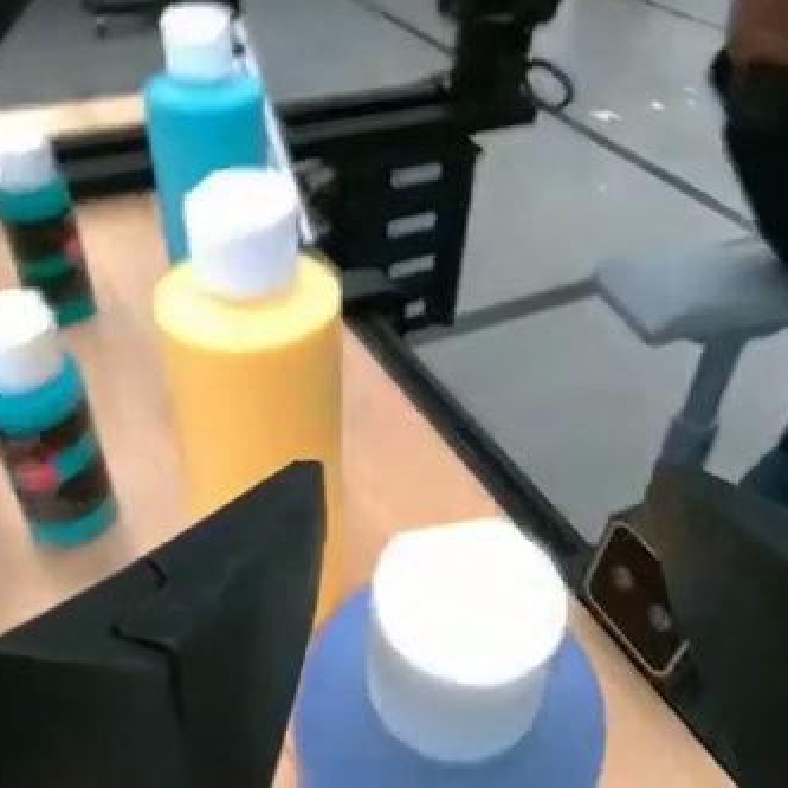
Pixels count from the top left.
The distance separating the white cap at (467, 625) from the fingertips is 17mm.
